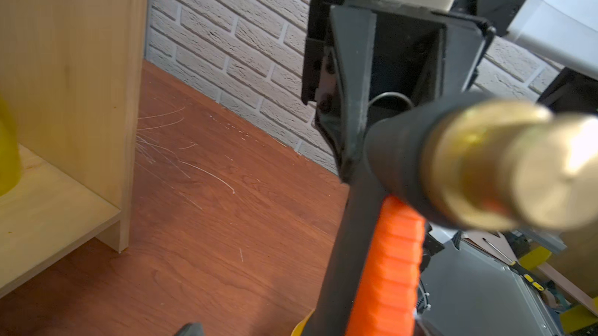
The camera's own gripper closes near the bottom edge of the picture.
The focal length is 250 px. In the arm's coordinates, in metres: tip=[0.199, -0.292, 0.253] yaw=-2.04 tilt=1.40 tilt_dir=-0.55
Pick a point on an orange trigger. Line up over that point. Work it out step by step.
Orange trigger: pixel (383, 286)
Going straight down, the gripper lands at: (309, 330)
Offset right in the image: about 0.008 m
Offset up in the image: about -0.003 m
Image right, in the arm's axes = (cos(yaw), sin(yaw)) = (cos(-2.04), sin(-2.04)) = (-0.452, -0.892)
Image up, in the arm's axes = (-sin(yaw), cos(yaw)) = (0.892, -0.452)
Move = offset right * image right + offset up * image up = 0.008 * (-0.452, -0.892) + (-0.003) * (0.892, -0.452) = (-0.006, -0.006) m
Goal = tip + move = (0.199, -0.292) + (-0.006, -0.006) = (0.193, -0.298) m
Length of the move = sqrt((-0.006)^2 + (-0.006)^2) = 0.008 m
Lined up already (within 0.02 m)? 0.008 < 0.02, so yes
